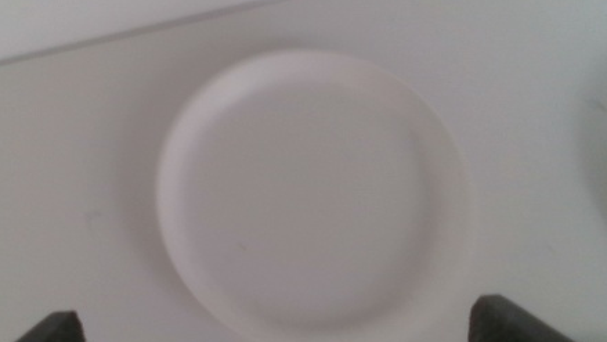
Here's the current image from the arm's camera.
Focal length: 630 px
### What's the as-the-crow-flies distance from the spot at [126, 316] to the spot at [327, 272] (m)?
0.122 meters.

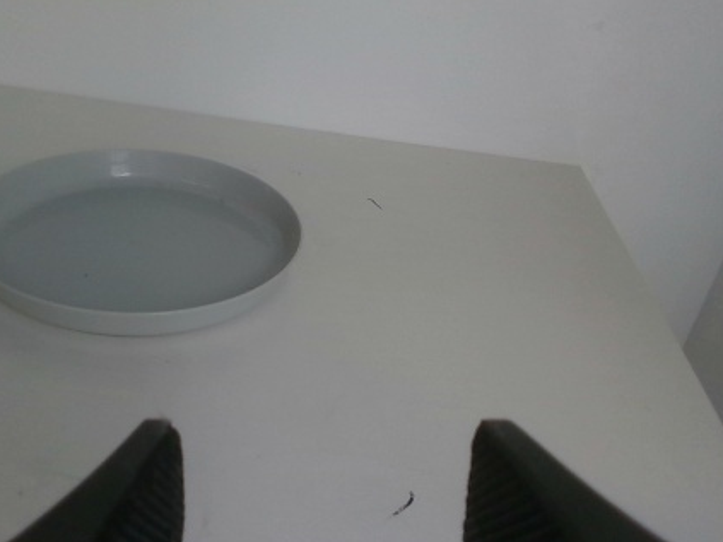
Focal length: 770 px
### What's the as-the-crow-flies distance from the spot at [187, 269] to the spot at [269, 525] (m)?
0.176 meters.

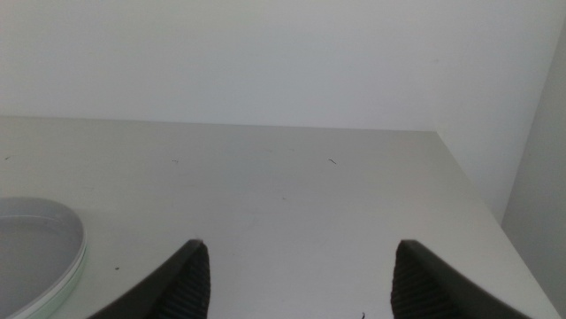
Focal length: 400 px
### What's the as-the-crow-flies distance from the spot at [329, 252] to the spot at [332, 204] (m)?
0.082 meters.

